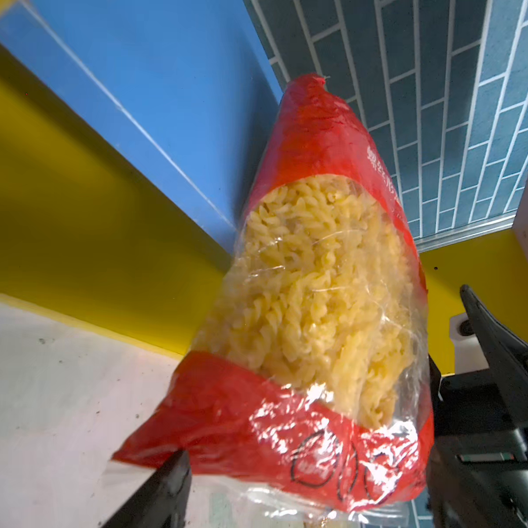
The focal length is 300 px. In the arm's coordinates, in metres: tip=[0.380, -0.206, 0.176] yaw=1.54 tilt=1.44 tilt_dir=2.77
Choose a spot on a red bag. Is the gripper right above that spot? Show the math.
Red bag: pixel (258, 430)
Spot straight below the gripper: (304, 459)
Offset right in the picture ≈ -0.020 m
Offset up in the picture ≈ 0.003 m
Picture right, in the arm's axes = (cos(yaw), sin(yaw)) = (cos(1.54), sin(1.54)) = (0.031, 1.000)
Picture up, in the arm's axes = (-sin(yaw), cos(yaw)) = (-1.000, 0.031)
Move = offset right × picture right + offset up × picture up = -0.020 × (0.031, 1.000) + 0.003 × (-1.000, 0.031) = (-0.004, -0.020) m
Target = tip + move = (0.380, -0.206) + (-0.004, -0.020) = (0.376, -0.226) m
Length of the move = √((-0.004)² + (-0.020)²) = 0.02040 m
Lined up (within 0.02 m)? 0.02040 ≥ 0.02, so no
